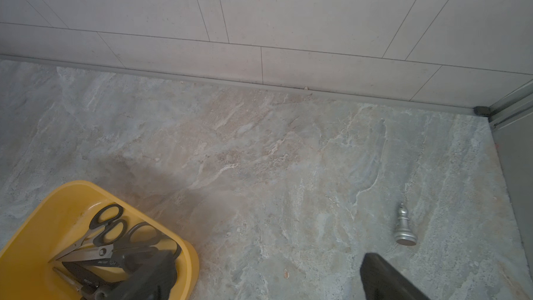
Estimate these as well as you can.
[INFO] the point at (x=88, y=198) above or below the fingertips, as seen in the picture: above
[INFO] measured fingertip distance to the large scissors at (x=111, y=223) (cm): 35.7
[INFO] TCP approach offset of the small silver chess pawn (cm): 13.7
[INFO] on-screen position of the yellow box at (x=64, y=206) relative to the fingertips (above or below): above
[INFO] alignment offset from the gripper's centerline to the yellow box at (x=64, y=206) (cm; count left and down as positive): (32.0, 12.7)
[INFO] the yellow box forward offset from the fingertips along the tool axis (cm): 17.4
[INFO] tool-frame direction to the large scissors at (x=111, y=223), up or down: down
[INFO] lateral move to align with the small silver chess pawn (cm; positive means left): -19.6
